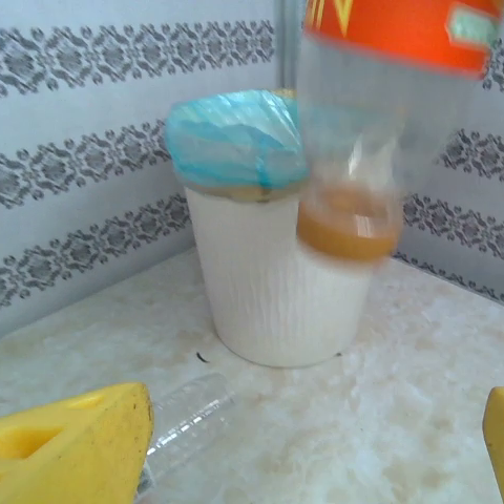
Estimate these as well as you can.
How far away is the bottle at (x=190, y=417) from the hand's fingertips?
42.6 cm.
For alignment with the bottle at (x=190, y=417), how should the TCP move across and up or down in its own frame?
Left by 14.4 cm and down by 29.8 cm.
